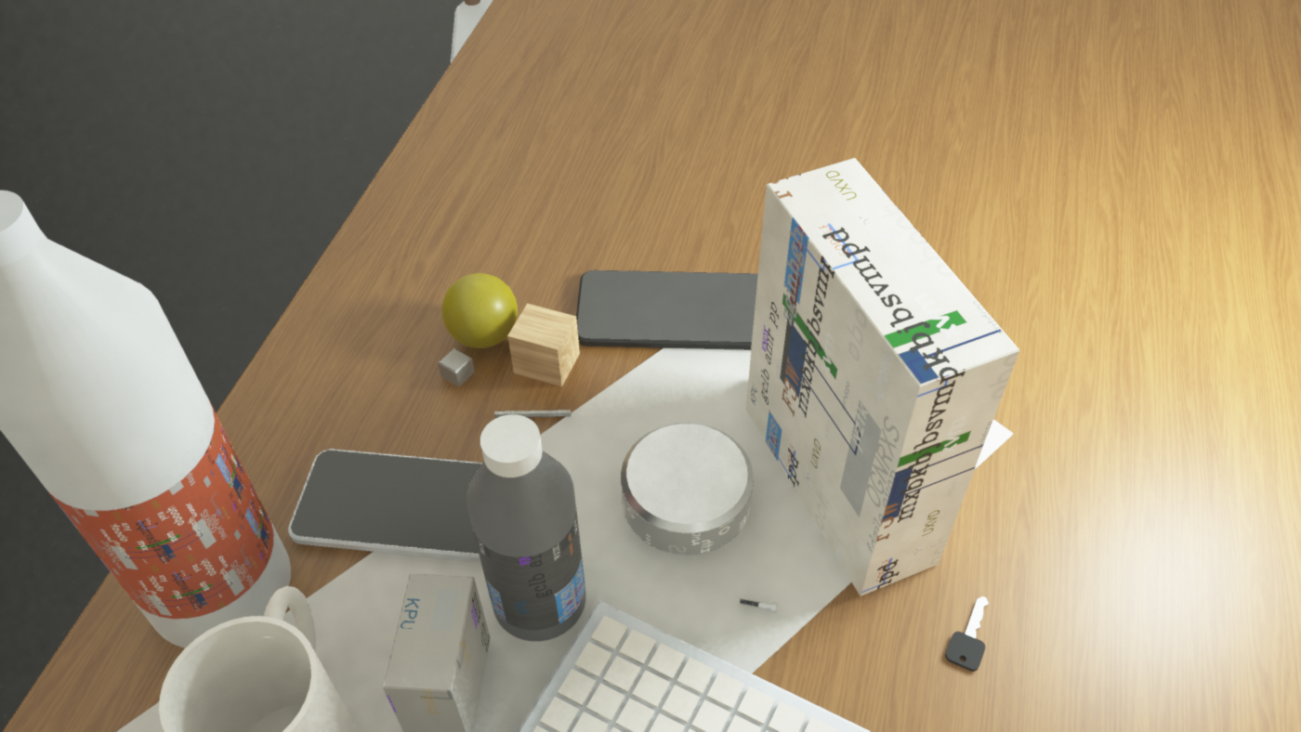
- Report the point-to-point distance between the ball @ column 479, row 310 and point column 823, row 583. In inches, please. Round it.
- 12 inches
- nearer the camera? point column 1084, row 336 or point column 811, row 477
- Point column 811, row 477
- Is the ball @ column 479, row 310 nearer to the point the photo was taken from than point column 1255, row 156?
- Yes
